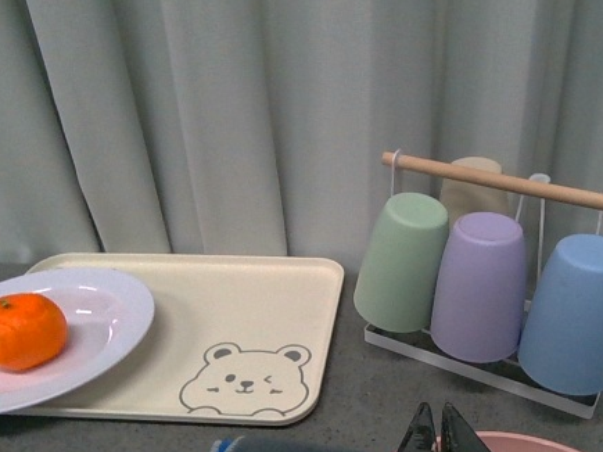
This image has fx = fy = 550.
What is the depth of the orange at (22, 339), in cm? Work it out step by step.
Real size ~ 7.1 cm
Opposite edges: (14, 294), (28, 367)
Size in the image = sqrt((28 - 14)**2 + (367 - 294)**2) = 74 px
Distance from the camera = focal length * real size / size in the image = 550 * 7.1 / 74 = 52.8 cm
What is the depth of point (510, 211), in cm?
52.2
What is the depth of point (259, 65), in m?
0.556
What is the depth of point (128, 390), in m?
0.508
